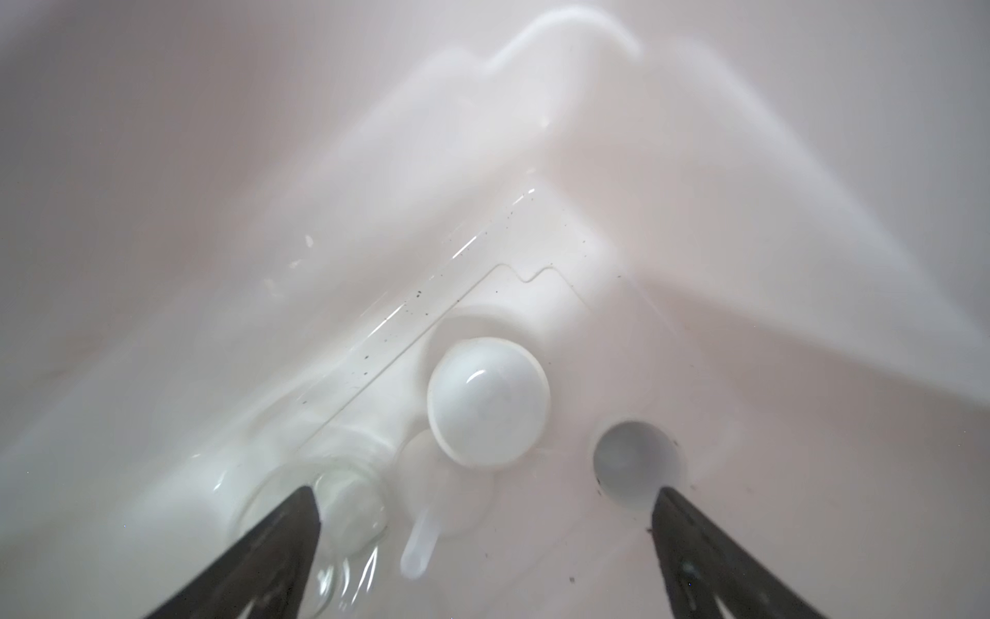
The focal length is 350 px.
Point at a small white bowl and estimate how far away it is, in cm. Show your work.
Position in the image: (490, 388)
Opposite edges: (427, 403), (549, 403)
Size in pixels = 549 − 427 = 122 px
Physical size ≈ 7.3 cm
Depth = focal length × physical size / size in pixels = 350 × 7.3 / 122 = 20.9 cm
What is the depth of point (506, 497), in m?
0.203
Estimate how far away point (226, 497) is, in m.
0.211
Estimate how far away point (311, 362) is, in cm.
21.4
